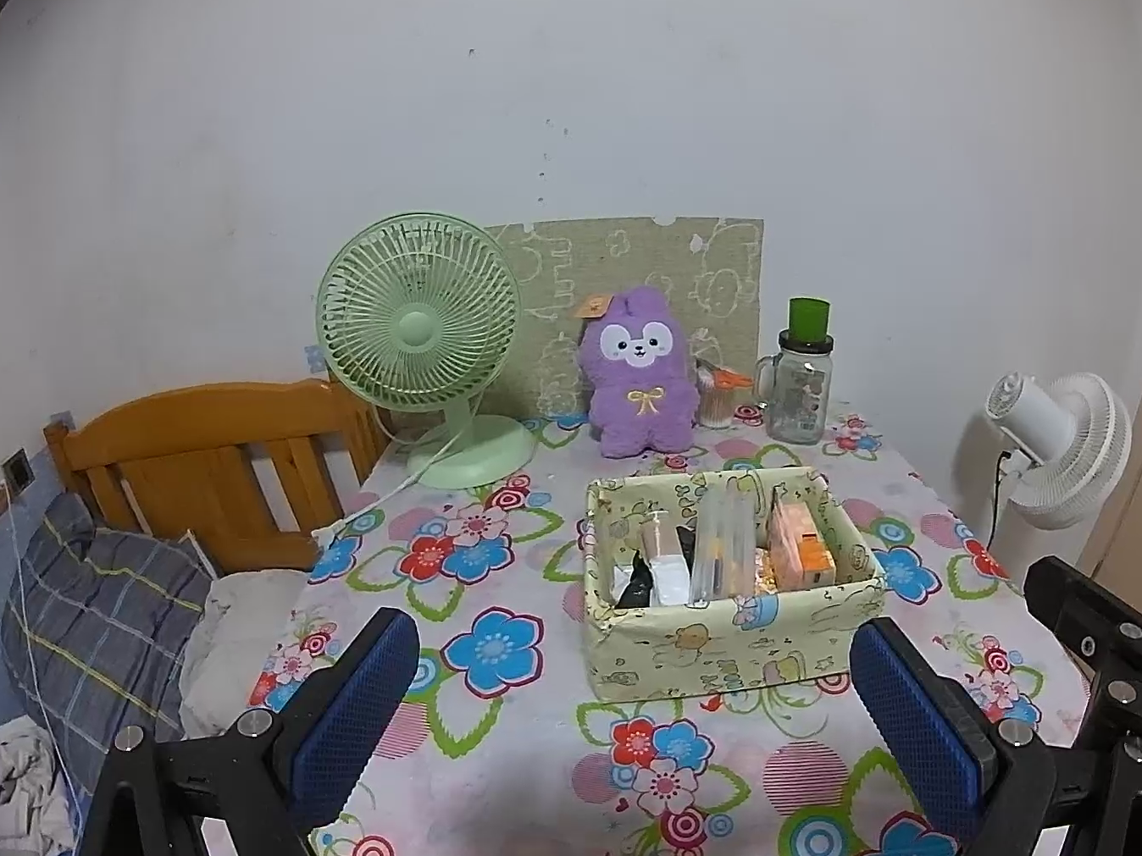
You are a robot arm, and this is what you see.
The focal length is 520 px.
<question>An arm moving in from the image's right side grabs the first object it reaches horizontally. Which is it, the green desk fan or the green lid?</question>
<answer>the green lid</answer>
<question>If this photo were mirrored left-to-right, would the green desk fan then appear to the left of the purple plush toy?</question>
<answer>no</answer>
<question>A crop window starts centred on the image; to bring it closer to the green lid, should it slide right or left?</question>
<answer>right</answer>
